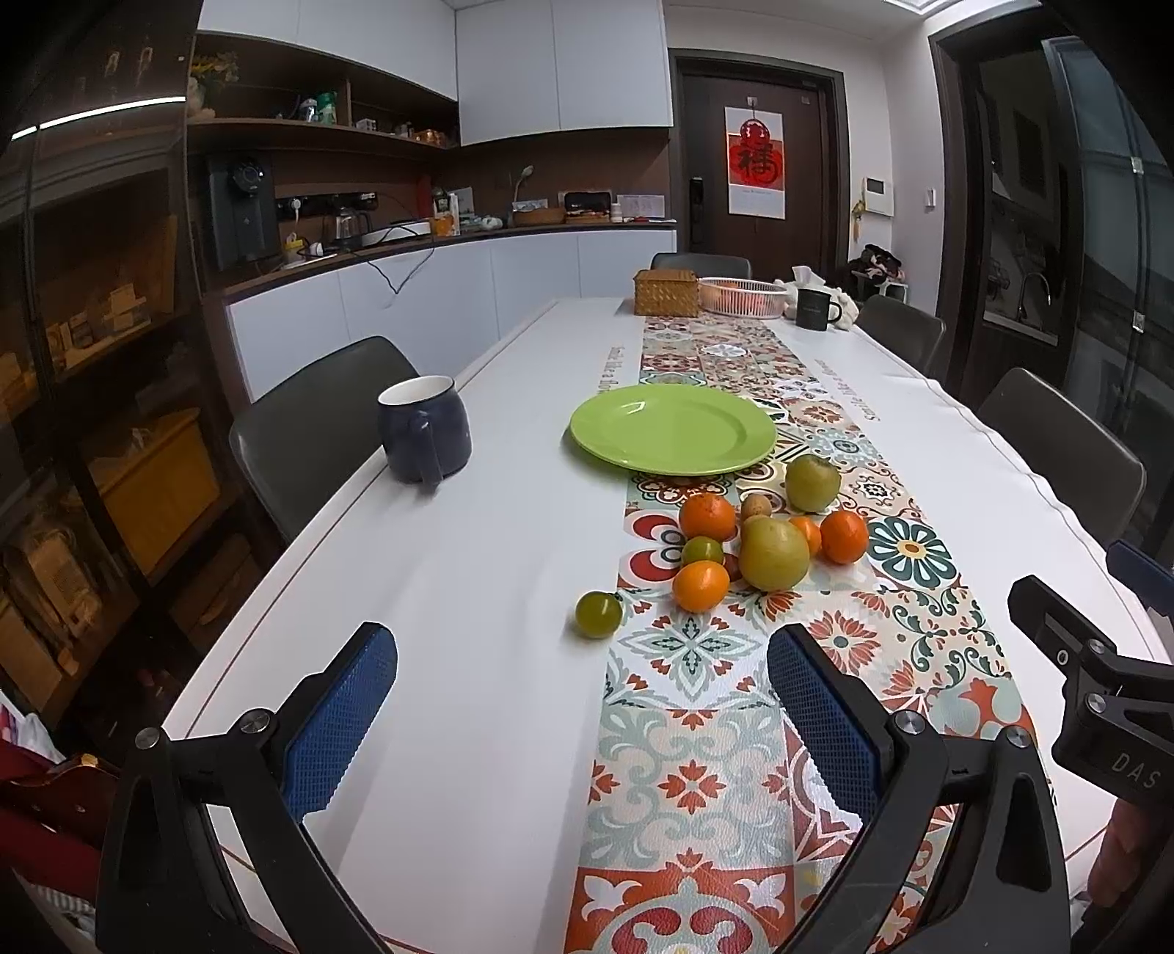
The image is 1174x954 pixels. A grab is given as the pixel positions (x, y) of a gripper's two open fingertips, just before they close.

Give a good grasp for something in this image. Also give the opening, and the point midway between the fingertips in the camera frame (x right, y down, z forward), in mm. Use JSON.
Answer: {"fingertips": [[654, 587], [744, 608]], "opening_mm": 61, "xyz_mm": [75, 64, 279]}

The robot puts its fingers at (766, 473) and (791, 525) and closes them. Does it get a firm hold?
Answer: No

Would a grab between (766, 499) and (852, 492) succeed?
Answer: Yes

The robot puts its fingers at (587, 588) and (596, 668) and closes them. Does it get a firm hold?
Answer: Yes

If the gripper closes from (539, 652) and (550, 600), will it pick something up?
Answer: No

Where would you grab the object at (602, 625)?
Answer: [[550, 607], [652, 641]]

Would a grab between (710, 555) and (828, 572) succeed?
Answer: Yes

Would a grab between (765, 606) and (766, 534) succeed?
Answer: Yes

